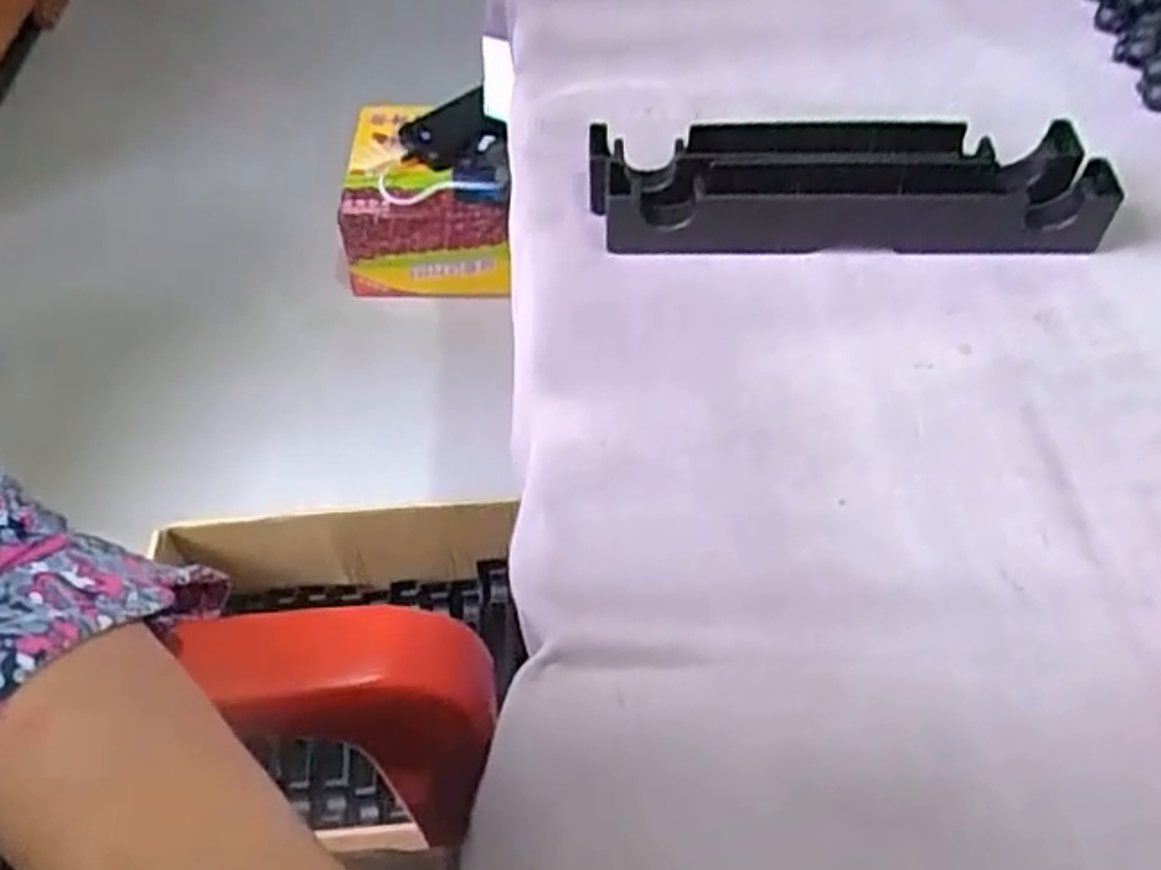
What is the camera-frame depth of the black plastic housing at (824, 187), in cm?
40.9
